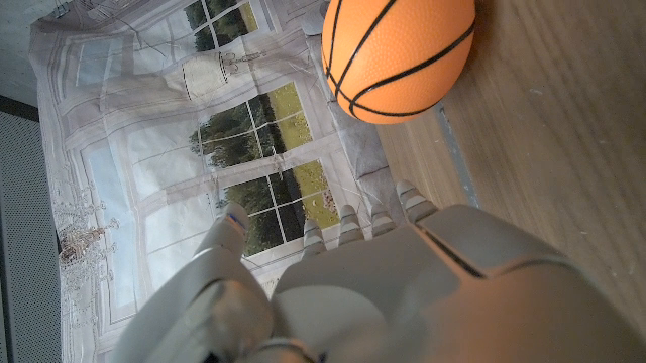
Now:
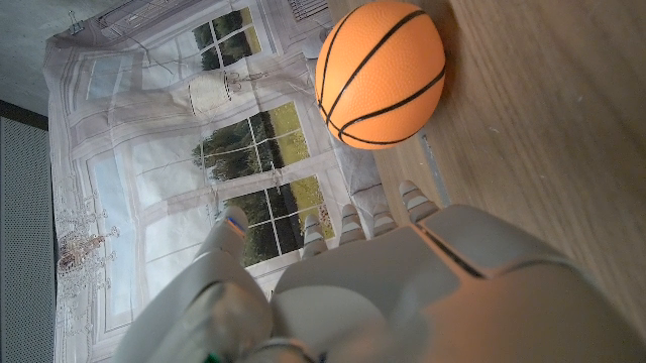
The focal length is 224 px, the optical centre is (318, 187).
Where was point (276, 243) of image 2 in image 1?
[280, 231]
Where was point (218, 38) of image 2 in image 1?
[212, 17]
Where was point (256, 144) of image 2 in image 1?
[256, 129]
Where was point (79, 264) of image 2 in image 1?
[80, 257]
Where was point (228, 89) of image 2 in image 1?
[224, 70]
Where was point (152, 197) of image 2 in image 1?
[150, 186]
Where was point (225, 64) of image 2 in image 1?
[220, 44]
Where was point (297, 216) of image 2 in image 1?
[301, 202]
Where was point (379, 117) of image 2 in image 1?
[398, 82]
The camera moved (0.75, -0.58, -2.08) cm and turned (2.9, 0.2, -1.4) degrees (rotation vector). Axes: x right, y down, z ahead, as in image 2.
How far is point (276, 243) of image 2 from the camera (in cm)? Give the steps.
Match in image 1: (280, 231)
Lens distortion: small
With the camera's turn undone = (280, 231) rotated by (-2.9, -0.2, 1.4) degrees = (278, 242)
Parallax in x = 278 - 276 = 2 px, too small to triangulate
Depth by eye: about 48.6 cm
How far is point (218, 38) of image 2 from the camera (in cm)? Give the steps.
Match in image 1: (212, 17)
Lens distortion: small, but non-square pixels can throw off triangulation
Depth by eye: about 68.0 cm
